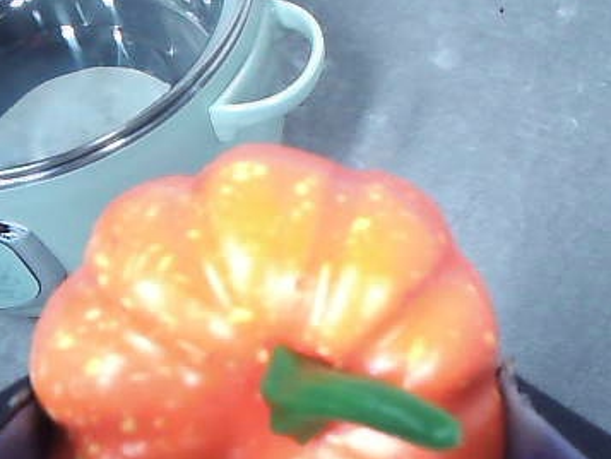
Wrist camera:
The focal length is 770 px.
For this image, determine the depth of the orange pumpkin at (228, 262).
4.1in
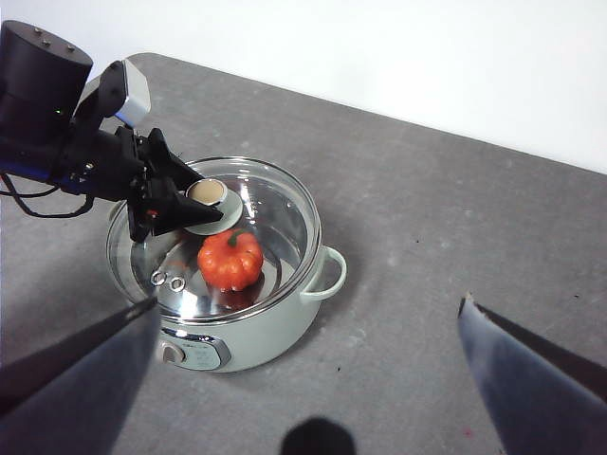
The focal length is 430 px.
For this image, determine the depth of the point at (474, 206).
28.1in
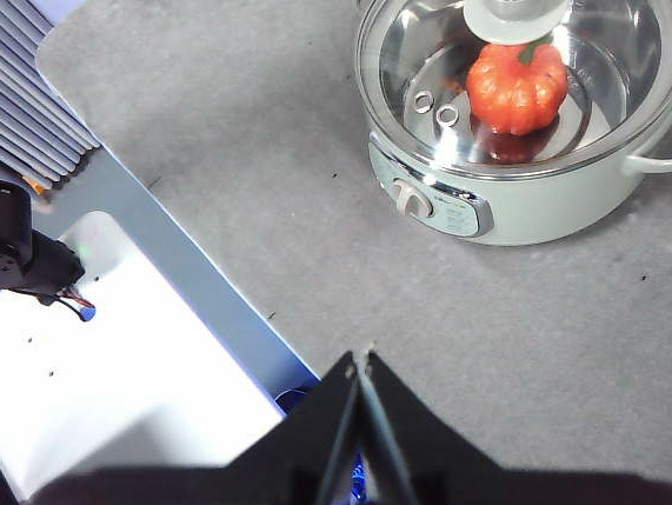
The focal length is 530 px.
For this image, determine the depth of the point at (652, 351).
16.2in
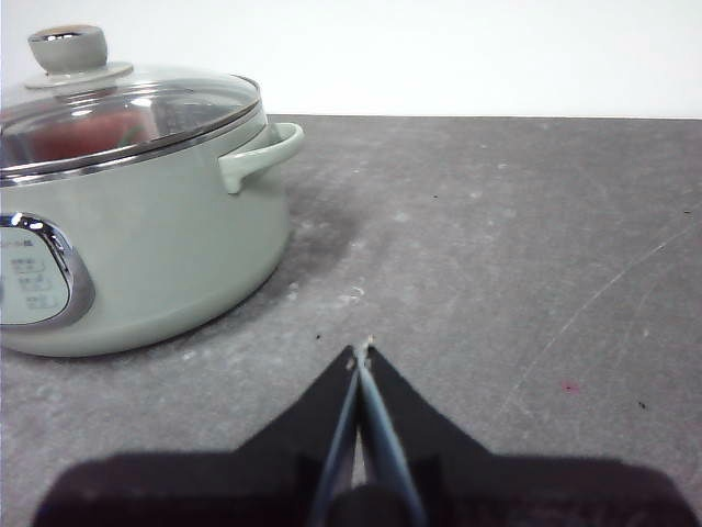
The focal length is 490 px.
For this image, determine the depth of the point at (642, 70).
25.7in
